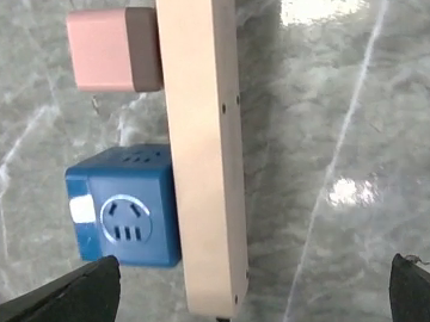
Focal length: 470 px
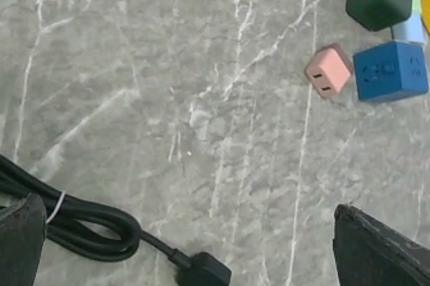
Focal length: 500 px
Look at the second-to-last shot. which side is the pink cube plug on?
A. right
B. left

B

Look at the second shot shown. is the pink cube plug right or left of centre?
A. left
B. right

B

